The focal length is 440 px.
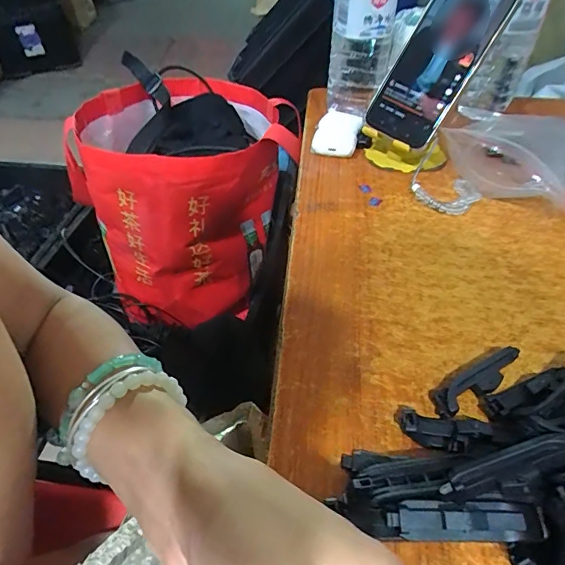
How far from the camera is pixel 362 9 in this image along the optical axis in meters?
0.455

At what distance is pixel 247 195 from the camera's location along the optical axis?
0.683 m

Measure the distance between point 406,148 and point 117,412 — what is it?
1.259 feet

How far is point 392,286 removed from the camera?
35.4cm

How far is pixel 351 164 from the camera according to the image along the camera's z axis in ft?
1.619

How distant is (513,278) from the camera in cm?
36.5

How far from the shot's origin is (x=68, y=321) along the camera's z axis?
0.263 m

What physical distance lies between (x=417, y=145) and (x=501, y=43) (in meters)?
0.219

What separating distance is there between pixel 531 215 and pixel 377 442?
1.007 feet

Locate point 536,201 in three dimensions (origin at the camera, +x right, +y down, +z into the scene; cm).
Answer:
(25.9, -8.2, 44.4)

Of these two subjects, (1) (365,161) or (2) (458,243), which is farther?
(1) (365,161)

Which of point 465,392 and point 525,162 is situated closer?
point 465,392

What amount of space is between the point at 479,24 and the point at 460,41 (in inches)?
2.28

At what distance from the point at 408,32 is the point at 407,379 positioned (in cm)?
43.8

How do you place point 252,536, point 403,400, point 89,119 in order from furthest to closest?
point 89,119 > point 403,400 > point 252,536

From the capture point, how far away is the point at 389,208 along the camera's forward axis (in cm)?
43.1

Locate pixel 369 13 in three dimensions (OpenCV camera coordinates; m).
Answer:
(0.090, -0.280, 0.455)

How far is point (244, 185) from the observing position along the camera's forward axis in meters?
0.651

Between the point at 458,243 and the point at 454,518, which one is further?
the point at 458,243

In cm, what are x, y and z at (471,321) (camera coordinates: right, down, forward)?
(14.2, 3.0, 32.9)

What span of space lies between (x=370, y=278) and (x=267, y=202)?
39.7cm

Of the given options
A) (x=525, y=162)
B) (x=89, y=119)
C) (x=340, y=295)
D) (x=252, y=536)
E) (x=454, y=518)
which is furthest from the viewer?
(x=89, y=119)

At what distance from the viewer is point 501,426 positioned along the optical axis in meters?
0.252
